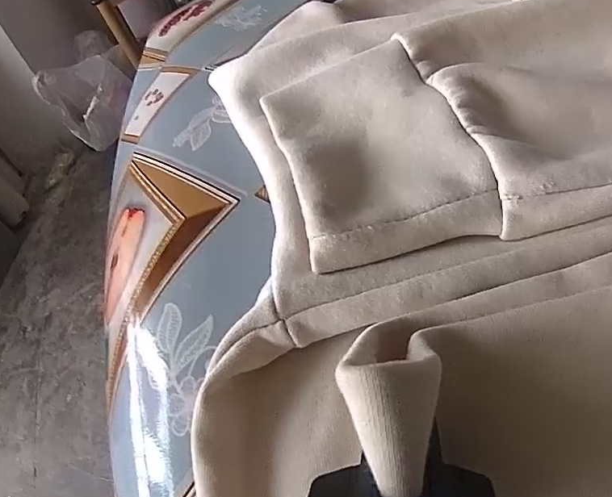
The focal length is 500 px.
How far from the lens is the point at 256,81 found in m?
0.254

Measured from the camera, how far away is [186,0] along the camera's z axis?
1594 mm

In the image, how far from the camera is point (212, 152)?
0.841ft

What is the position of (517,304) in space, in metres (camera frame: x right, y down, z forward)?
(0.060, 0.015, 0.131)

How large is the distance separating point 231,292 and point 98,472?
732 millimetres

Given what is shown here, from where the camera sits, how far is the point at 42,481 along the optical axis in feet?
2.534

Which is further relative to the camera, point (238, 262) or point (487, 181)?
point (238, 262)

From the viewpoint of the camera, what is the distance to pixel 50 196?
52.58 inches

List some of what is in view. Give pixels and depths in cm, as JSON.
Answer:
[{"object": "fruit-print tablecloth", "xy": [155, 219], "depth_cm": 24.6}]

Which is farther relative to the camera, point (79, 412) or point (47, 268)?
point (47, 268)

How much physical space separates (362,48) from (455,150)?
10.7 centimetres

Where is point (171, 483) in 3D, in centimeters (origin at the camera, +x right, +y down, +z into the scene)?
(-5.0, 7.9, 15.5)

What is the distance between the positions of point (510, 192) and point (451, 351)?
0.055 m

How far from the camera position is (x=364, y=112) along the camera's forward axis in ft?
0.645

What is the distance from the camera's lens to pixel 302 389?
14.6 centimetres

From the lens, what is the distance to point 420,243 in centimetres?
15.2

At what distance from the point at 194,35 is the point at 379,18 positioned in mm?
199

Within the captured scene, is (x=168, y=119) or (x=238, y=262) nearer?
(x=238, y=262)
